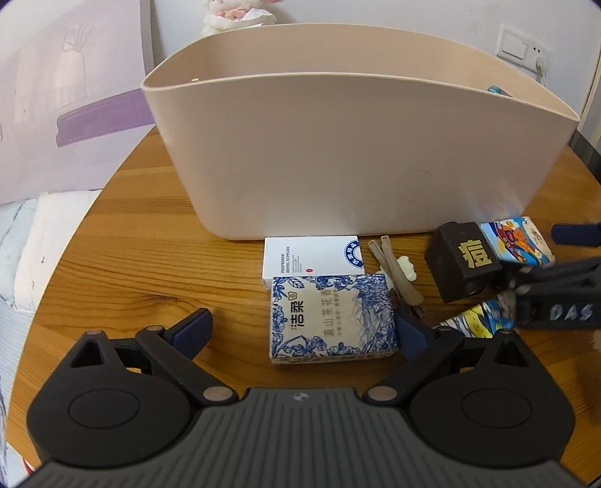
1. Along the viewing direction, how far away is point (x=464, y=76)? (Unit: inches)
It's about 9.1 in away.
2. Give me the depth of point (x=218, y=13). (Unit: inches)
13.5 in.
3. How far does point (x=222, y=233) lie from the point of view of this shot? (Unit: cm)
It's roughly 17.7 cm from the lens.
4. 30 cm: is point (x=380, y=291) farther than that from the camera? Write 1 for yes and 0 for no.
0
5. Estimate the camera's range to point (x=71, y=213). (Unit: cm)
60.2 cm from the camera.
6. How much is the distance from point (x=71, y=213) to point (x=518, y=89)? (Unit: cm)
About 96.4 cm apart.
